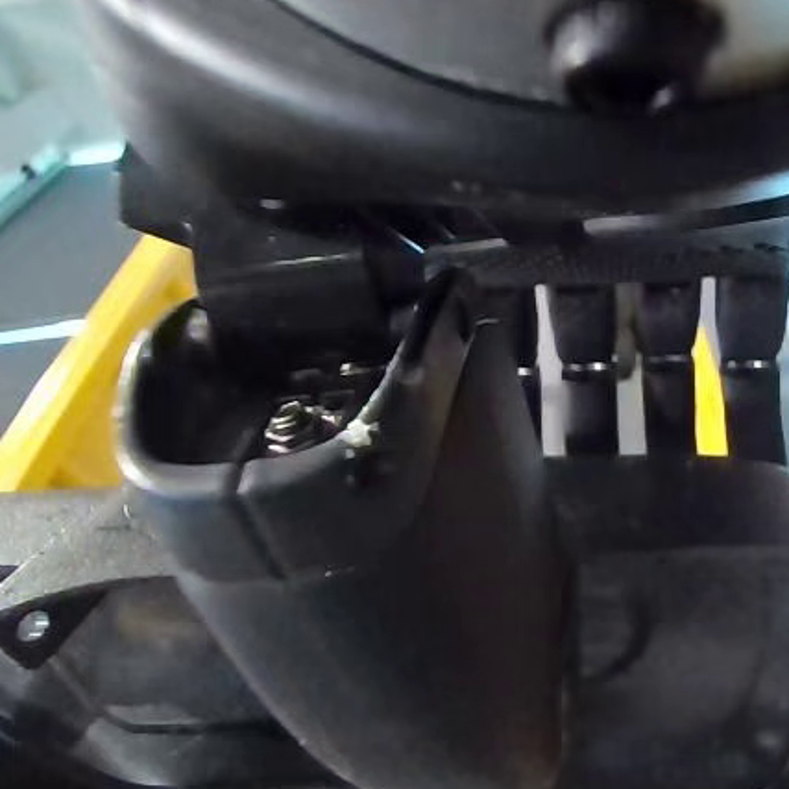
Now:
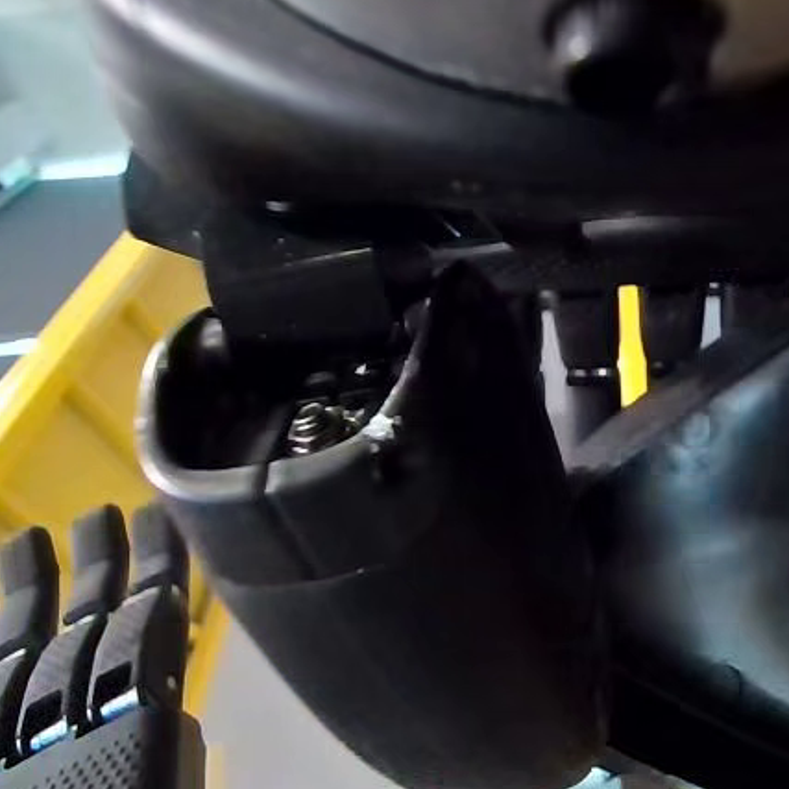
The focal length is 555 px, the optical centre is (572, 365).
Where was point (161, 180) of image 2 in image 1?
on the gripper
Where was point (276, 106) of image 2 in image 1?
on the gripper
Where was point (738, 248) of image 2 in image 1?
on the gripper
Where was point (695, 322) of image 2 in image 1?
on the gripper
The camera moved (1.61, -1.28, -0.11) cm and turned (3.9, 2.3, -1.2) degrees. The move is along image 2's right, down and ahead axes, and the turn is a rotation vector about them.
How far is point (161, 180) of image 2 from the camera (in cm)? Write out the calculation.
Same point in image 1: it moves with the camera, so can't triangulate
Depth by eye ~ 6.7 cm
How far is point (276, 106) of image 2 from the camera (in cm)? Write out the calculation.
Same point in image 1: it moves with the camera, so can't triangulate
Depth by eye ~ 5.4 cm
